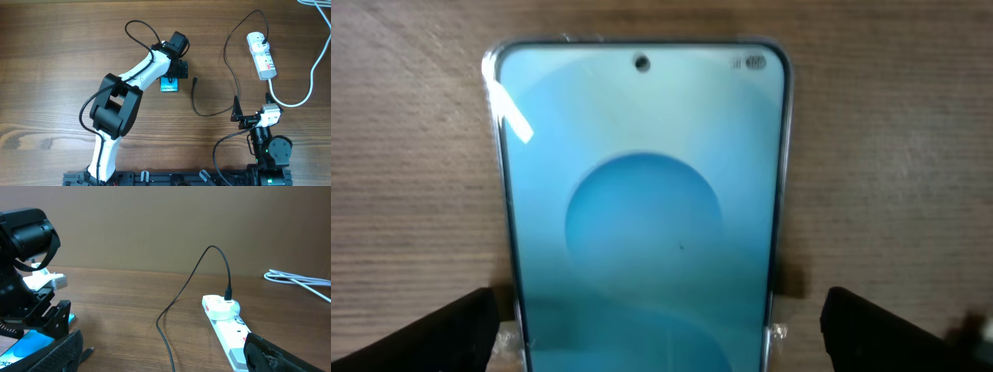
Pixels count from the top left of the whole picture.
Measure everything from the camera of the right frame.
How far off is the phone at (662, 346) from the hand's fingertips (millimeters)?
13 millimeters
